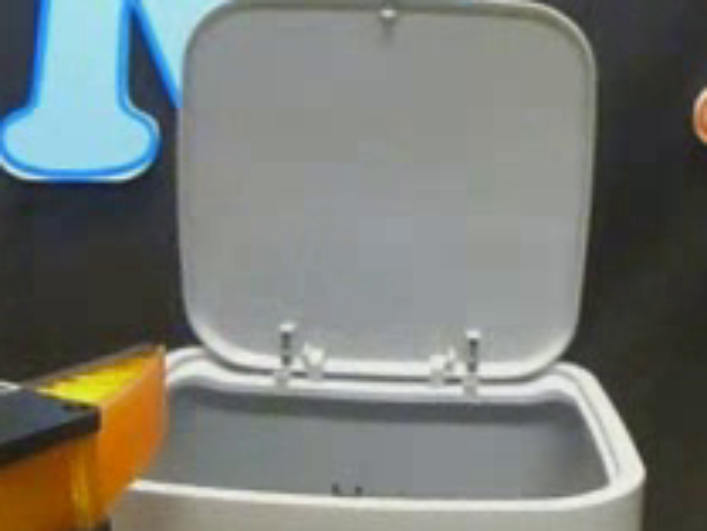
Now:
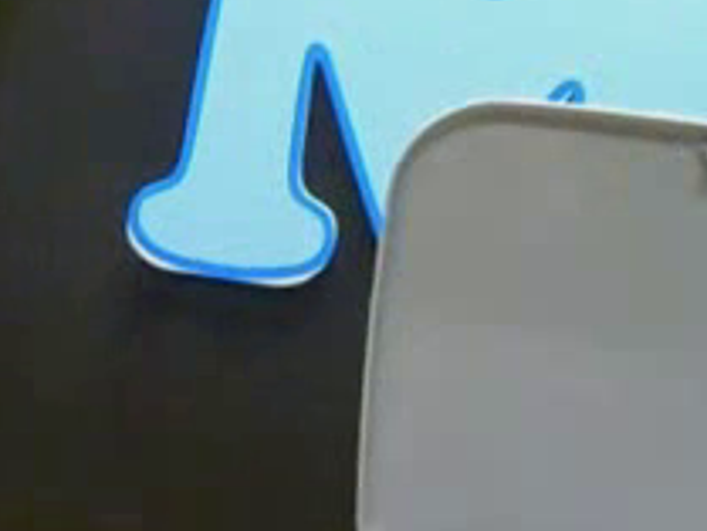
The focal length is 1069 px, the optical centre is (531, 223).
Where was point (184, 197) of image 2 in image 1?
[37, 123]
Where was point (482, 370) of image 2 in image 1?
[260, 179]
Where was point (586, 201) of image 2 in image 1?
[313, 57]
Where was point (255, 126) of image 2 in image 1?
[89, 61]
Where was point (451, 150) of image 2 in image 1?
[212, 37]
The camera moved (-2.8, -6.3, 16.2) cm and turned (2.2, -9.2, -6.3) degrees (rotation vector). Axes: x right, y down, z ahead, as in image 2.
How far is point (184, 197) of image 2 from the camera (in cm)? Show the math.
In image 1: (37, 123)
Lens distortion: too large to triangulate
Depth ~ 53.6 cm
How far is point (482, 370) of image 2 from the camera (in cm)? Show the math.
In image 1: (260, 179)
Lens distortion: too large to triangulate
Depth ~ 31.7 cm
